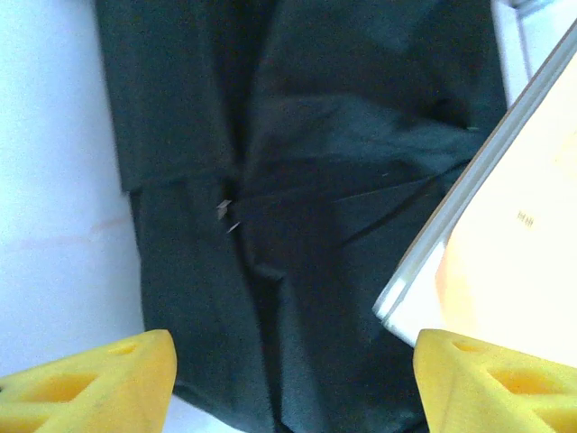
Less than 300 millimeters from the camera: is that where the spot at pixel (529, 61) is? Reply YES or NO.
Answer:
NO
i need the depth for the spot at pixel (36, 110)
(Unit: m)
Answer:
That's 0.19 meters.
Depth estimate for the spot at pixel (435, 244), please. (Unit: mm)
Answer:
The depth is 136 millimeters.
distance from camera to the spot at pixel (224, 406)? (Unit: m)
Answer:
Around 0.16 meters.
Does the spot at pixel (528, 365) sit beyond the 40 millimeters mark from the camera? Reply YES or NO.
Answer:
YES
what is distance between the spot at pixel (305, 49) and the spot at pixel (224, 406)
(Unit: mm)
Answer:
~168 millimeters
